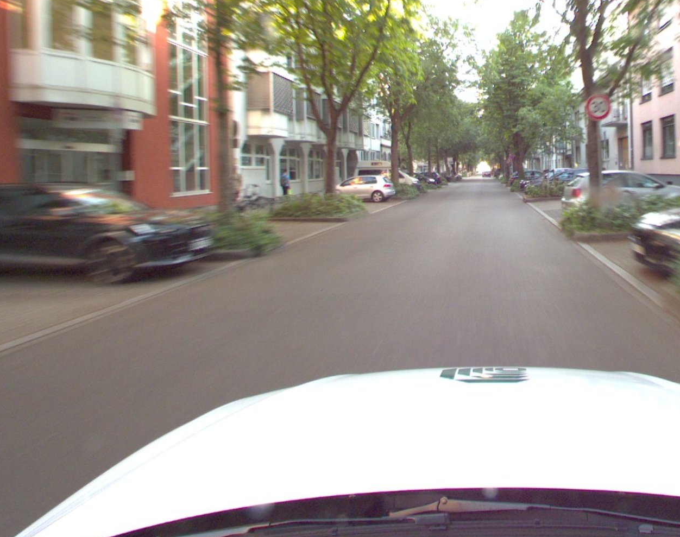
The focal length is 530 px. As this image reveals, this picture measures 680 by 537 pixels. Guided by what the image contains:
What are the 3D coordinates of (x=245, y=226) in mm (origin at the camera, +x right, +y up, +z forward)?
(-1830, 927, 11968)

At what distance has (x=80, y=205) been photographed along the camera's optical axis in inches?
375

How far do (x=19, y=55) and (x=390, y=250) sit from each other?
1069 cm

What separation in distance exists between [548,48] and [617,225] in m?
5.05

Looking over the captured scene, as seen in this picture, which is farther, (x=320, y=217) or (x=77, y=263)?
(x=320, y=217)

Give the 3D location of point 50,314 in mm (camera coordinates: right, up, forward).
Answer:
(-3293, -441, 7659)

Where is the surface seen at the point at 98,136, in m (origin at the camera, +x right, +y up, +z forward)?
(-7.52, 4.36, 19.20)

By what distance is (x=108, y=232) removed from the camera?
9.12 metres

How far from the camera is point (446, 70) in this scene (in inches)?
1141

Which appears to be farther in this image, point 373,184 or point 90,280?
point 373,184

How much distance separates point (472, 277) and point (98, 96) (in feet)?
40.5

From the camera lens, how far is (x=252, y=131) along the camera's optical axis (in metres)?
26.0

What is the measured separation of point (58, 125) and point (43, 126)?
2857 mm

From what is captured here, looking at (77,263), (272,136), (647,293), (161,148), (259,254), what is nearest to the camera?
(647,293)

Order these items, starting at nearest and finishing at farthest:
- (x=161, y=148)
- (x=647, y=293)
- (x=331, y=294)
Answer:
1. (x=647, y=293)
2. (x=331, y=294)
3. (x=161, y=148)

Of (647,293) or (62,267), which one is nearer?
(647,293)

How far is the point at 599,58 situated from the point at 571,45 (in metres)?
3.04

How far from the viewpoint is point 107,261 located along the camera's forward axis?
9.20 meters

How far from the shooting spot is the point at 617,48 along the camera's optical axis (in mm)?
12021

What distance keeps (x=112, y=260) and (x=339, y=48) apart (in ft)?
24.1

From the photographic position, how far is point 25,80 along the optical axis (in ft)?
48.1

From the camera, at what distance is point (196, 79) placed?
22352 mm

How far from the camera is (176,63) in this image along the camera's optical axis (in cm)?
2109
